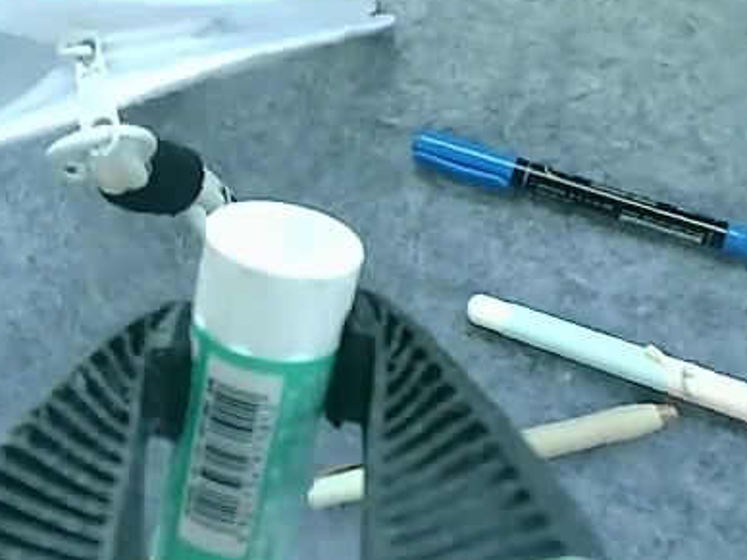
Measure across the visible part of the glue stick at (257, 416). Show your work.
Actual span ≈ 1.8 cm
Edge pixels: (190, 405), (317, 427)
Span in the image = sqrt((317 - 190)^2 + (427 - 405)^2) = 129 px
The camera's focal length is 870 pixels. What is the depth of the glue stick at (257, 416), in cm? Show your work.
Depth = focal length * actual span / span in the image = 870 * 1.8 / 129 = 12.1 cm
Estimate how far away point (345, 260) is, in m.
0.12
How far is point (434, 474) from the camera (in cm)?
9.2
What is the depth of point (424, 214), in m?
0.33
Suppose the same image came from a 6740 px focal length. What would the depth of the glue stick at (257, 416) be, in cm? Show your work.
Depth = focal length * actual span / span in the image = 6740 * 1.8 / 129 = 94.0 cm
